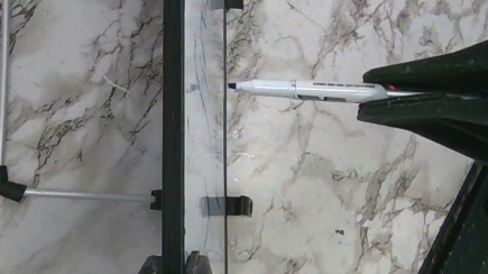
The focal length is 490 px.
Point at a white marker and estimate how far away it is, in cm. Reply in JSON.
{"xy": [300, 90], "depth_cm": 23.8}
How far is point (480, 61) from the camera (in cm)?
20.4
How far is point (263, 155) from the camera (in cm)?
37.9
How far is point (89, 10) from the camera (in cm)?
32.6
